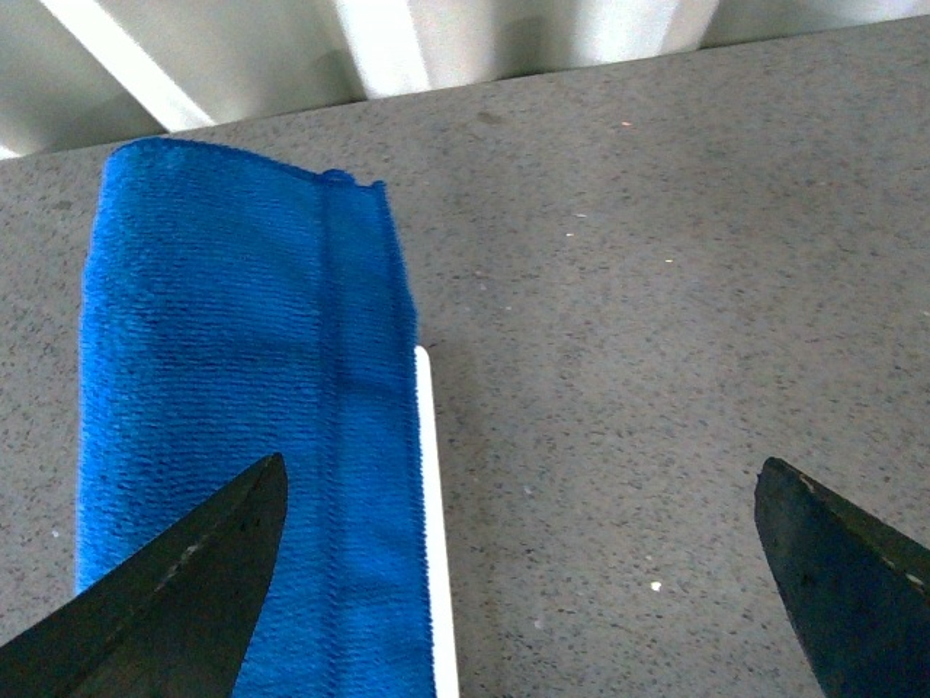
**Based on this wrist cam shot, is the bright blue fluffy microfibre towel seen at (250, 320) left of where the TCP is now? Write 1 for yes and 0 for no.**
1

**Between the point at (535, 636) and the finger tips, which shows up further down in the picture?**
the point at (535, 636)

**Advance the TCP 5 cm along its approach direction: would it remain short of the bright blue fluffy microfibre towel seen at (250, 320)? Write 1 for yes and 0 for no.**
1

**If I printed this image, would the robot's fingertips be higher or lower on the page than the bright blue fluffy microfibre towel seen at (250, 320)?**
lower

